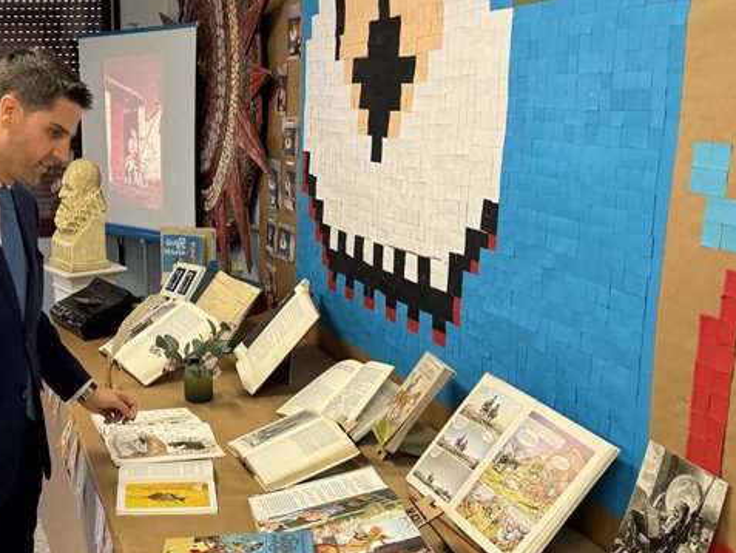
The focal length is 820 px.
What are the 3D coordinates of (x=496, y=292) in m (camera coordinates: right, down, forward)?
(0.27, 0.03, 1.78)

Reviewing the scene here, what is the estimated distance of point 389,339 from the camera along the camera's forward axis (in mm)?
2226

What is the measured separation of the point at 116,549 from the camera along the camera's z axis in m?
1.48

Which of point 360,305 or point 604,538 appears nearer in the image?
point 604,538

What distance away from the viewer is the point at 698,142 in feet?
4.15

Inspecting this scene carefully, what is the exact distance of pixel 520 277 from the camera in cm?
170

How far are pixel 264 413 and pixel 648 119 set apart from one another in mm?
1235

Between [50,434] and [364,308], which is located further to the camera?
[50,434]

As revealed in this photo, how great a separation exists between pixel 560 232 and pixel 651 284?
9.6 inches

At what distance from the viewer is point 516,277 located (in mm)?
1712

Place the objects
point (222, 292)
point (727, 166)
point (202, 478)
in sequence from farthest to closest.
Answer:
point (222, 292)
point (202, 478)
point (727, 166)

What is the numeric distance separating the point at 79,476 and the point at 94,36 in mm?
3055

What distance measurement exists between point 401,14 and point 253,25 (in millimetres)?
1125

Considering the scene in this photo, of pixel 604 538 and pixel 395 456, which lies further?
pixel 395 456

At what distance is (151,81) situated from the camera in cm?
391

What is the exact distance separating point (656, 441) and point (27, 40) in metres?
4.50

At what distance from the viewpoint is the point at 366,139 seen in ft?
7.48

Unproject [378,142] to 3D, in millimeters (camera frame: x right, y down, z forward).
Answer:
(28, -359, 2214)

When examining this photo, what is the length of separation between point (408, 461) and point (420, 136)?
2.52ft

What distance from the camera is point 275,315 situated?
2.44m

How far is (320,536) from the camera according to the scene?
1.46 meters

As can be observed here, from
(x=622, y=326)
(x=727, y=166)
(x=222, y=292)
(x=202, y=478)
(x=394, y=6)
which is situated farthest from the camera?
(x=222, y=292)

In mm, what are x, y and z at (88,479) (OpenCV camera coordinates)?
(-633, 461, 1828)
